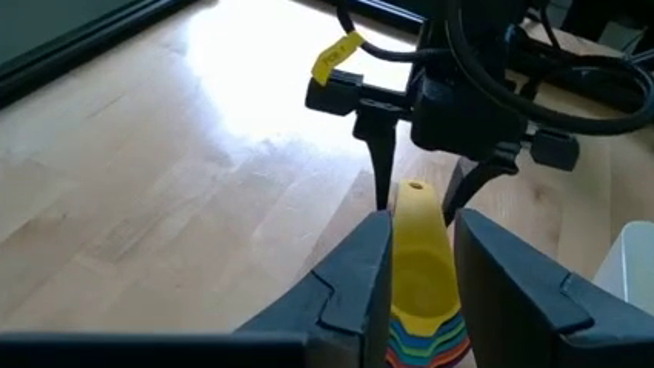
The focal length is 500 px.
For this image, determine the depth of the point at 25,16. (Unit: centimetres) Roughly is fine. 226 cm
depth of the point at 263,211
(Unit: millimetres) 428 mm
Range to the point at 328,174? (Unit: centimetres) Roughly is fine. 47 cm
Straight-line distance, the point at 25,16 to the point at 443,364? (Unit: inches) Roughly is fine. 100 in
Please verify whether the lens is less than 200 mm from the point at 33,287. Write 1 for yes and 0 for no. 0
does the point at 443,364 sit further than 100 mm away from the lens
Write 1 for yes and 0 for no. 1
